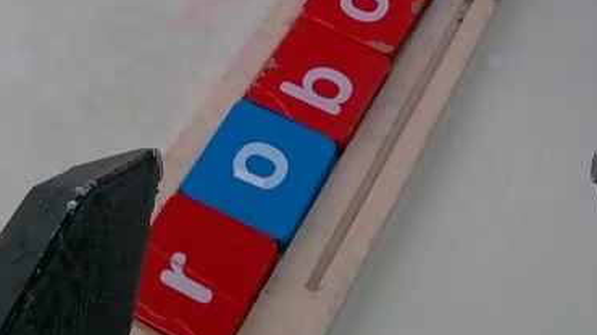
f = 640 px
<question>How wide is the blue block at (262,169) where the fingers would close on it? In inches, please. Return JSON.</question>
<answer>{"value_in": 1.2}</answer>
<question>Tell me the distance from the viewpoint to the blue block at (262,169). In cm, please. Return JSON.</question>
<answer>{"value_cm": 16.6}</answer>
